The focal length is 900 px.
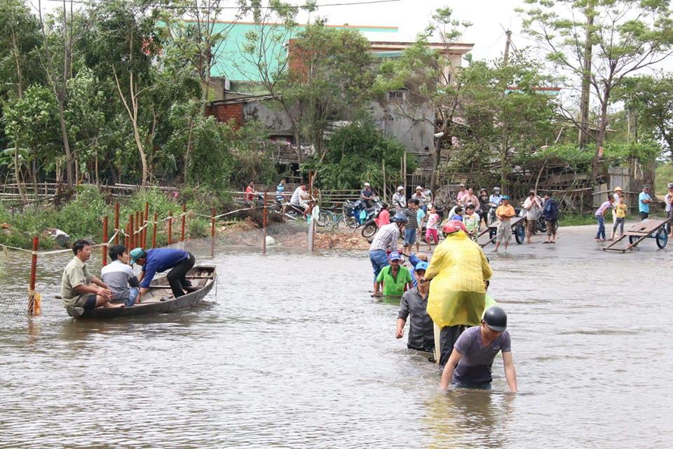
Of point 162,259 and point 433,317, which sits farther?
point 162,259

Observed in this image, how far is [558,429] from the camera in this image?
302 inches

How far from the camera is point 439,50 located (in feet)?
125

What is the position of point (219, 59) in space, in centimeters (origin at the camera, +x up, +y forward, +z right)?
(813, 4453, -578)

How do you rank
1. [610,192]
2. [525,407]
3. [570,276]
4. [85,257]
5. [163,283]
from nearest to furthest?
[525,407] < [85,257] < [163,283] < [570,276] < [610,192]

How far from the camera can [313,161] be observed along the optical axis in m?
39.2

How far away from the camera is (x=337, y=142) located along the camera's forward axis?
127 feet

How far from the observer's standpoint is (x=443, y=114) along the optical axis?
37531mm

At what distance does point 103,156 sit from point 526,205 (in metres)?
15.0

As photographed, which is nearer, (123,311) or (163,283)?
(123,311)

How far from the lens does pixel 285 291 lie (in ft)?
56.3

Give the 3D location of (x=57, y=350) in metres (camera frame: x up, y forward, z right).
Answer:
(-1.54, 11.08, -3.42)

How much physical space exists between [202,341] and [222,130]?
23591 millimetres

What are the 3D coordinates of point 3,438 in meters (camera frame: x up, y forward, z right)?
(-1.70, 7.18, -2.64)

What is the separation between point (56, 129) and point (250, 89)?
14958mm

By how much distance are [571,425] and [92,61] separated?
88.0 feet

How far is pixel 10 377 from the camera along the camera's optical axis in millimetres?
9523

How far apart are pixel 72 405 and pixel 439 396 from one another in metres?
3.45

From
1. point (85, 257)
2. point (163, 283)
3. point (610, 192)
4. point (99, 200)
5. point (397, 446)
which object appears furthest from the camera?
point (610, 192)

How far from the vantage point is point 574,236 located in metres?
29.5

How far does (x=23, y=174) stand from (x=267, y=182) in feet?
32.6

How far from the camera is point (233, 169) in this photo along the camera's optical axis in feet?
127
